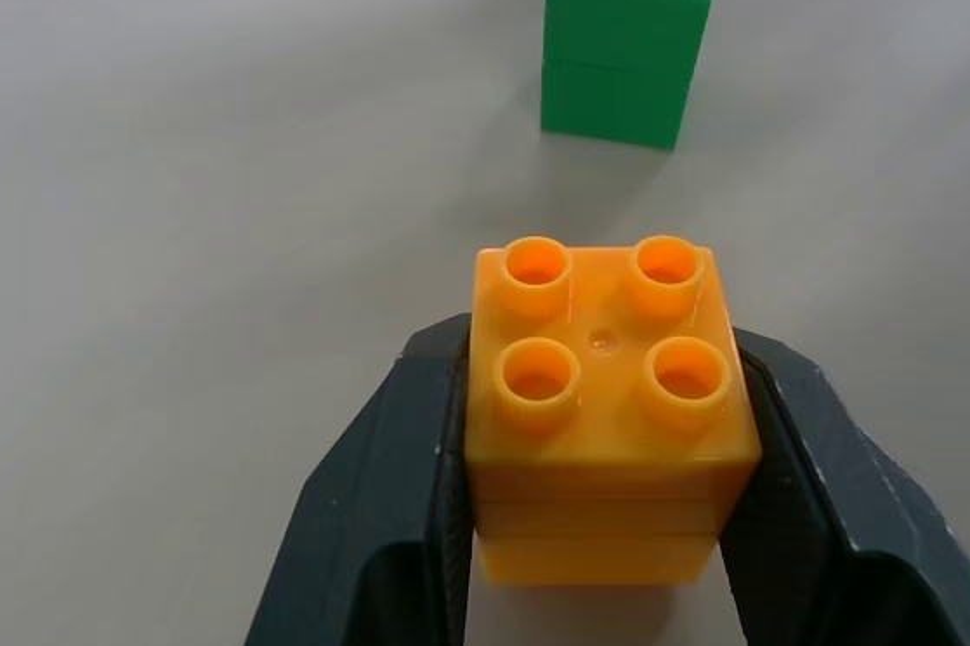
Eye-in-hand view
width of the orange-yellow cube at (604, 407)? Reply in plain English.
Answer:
Approximately 3.1 cm.
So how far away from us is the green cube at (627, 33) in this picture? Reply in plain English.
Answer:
The green cube at (627, 33) sits about 14.4 cm away.
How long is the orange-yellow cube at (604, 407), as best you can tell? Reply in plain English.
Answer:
around 4.5 cm
